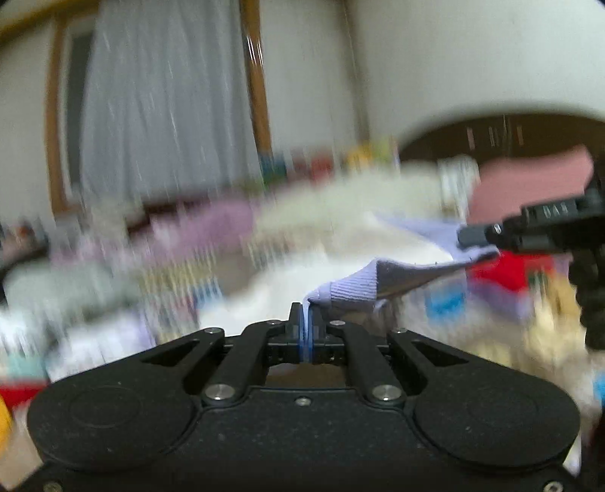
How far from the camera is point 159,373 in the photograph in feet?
0.20

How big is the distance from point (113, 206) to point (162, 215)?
310 mm

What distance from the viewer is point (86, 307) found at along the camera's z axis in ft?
2.00

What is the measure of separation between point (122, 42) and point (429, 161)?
2047 mm

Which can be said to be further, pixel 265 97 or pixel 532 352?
pixel 265 97

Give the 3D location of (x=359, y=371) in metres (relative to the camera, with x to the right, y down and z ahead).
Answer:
(0.015, 0.034, 0.069)

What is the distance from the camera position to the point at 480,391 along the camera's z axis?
0.05 m

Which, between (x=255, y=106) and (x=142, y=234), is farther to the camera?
(x=255, y=106)

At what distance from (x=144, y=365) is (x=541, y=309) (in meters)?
0.67

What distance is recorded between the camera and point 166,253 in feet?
3.90

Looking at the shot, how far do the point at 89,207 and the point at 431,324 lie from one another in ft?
5.78

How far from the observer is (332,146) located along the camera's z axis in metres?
1.90

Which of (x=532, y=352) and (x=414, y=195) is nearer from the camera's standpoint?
(x=532, y=352)

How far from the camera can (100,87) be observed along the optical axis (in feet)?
3.90

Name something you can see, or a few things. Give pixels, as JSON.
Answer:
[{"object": "lavender sock", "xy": [382, 278]}]

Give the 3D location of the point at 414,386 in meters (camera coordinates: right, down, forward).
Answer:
(0.031, 0.040, 0.068)

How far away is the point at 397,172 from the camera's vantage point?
1.15 metres

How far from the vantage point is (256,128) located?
168.9 centimetres
